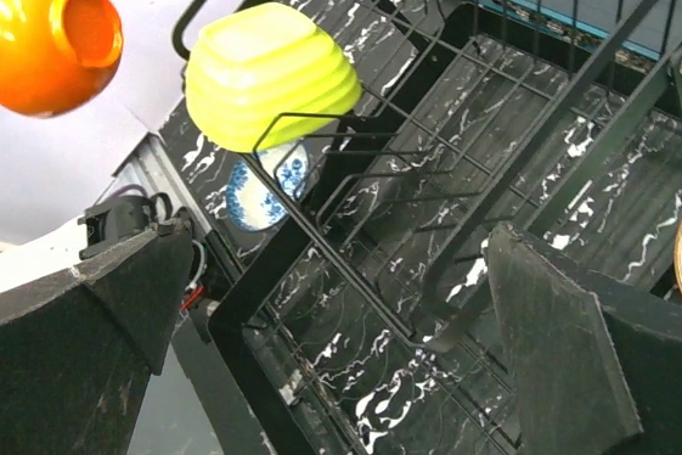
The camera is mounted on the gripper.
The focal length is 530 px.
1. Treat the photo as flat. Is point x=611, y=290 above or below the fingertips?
Below
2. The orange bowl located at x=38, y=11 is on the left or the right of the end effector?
Left
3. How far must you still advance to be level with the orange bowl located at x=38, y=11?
Roughly 0.205 m
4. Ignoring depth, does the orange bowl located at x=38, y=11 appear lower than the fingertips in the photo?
No
